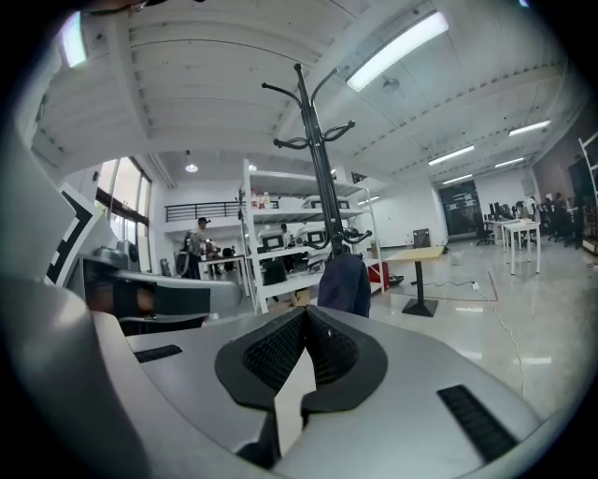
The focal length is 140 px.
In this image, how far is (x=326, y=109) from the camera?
160.5cm

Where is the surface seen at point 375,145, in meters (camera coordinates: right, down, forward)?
(1.494, -1.955, 2.493)

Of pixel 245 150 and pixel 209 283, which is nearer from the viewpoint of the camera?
pixel 209 283

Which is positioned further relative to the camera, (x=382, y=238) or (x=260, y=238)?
(x=382, y=238)

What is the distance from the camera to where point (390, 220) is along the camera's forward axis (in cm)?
476.6

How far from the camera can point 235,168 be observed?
14.240ft

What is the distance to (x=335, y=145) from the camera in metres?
2.521

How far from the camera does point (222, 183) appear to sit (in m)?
5.169

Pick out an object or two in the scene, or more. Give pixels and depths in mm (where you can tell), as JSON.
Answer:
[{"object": "cap", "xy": [202, 220]}, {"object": "rack", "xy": [323, 168], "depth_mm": 399}, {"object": "person", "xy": [198, 245]}]

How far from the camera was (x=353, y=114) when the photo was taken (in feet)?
5.606

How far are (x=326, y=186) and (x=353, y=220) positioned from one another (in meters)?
2.358

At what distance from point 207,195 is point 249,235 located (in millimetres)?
5426

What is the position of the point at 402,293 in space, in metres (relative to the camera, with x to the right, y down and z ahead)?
(1.582, 0.896, 1.936)

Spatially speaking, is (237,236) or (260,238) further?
(237,236)

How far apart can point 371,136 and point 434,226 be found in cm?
369.3

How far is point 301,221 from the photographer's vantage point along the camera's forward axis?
2139 mm

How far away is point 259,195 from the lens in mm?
1356

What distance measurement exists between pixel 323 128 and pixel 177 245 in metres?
6.827
